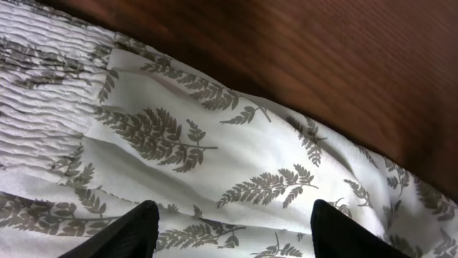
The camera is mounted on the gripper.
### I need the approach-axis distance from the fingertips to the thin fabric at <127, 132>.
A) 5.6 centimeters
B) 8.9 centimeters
B

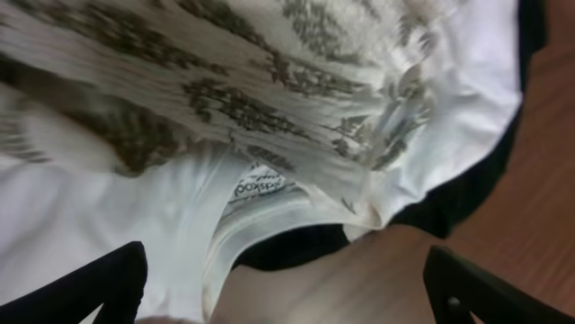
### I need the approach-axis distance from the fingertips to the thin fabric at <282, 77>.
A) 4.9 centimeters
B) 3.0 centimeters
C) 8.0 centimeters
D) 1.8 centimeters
C

